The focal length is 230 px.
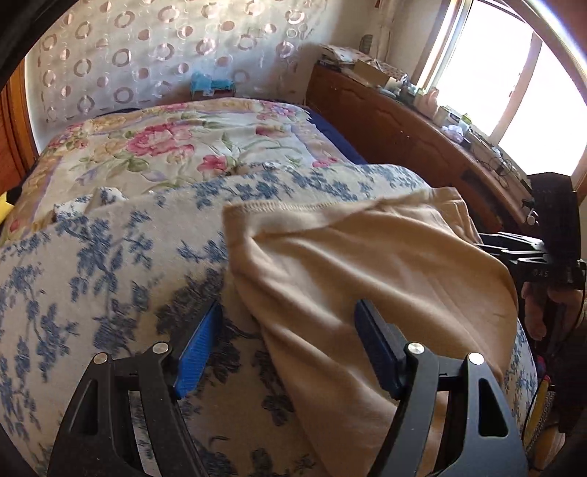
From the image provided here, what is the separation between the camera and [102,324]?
0.098m

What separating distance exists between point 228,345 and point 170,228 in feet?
0.305

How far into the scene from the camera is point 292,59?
4.514ft

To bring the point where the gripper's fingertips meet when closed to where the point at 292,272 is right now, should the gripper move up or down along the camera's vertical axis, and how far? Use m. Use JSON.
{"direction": "up", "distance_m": 0.021}

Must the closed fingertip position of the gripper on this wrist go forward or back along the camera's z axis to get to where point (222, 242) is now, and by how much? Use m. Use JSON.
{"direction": "forward", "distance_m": 0.025}

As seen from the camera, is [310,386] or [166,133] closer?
[310,386]

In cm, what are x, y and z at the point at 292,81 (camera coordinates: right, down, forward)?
(3.4, -139.9, 154.8)

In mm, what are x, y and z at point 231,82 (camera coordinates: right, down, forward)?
(-421, -1207, 1307)

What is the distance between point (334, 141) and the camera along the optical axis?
36.84 inches

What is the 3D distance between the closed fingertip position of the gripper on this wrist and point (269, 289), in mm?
24

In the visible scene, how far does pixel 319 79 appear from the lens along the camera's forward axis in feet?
5.000

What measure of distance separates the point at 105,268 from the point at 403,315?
190mm

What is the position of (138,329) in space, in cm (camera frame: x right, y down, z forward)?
(-8.8, 4.8, 10.5)

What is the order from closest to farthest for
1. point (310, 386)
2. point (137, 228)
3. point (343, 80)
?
point (310, 386) < point (137, 228) < point (343, 80)

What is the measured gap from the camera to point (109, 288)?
0.112 metres

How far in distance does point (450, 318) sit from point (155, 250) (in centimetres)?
19.6

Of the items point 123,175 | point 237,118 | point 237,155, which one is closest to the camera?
point 123,175

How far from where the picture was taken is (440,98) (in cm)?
105.8

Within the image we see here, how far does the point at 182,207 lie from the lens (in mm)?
163

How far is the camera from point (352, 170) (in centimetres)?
25.2

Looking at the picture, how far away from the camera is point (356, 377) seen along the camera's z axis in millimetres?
92

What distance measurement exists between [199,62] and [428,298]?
1828 millimetres

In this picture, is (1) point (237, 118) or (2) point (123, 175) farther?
(1) point (237, 118)

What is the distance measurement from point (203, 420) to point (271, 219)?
12.2 centimetres

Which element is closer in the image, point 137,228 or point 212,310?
point 212,310

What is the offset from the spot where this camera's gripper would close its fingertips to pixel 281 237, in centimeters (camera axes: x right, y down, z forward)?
(-0.4, -4.0, 0.4)

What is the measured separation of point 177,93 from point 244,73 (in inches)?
20.81
